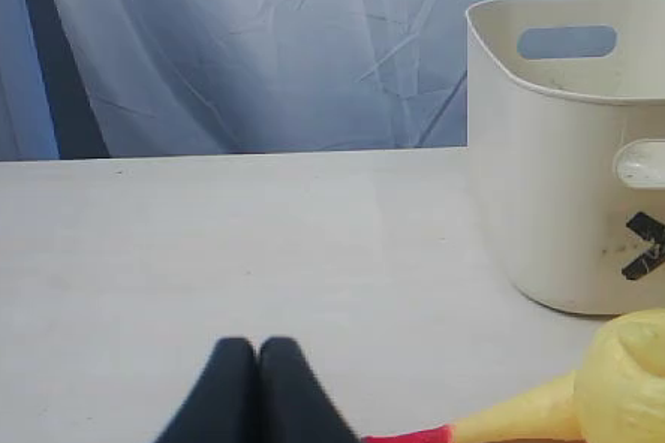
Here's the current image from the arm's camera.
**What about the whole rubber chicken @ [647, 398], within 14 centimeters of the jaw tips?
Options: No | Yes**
No

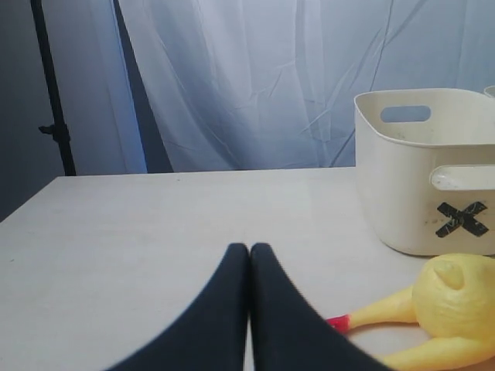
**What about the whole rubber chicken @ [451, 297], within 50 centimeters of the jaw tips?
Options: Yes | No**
Yes

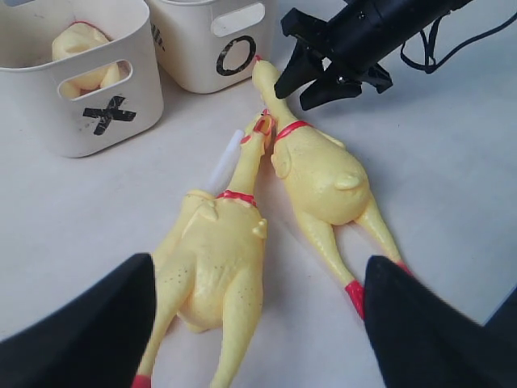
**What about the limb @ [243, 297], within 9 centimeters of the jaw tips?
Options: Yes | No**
No

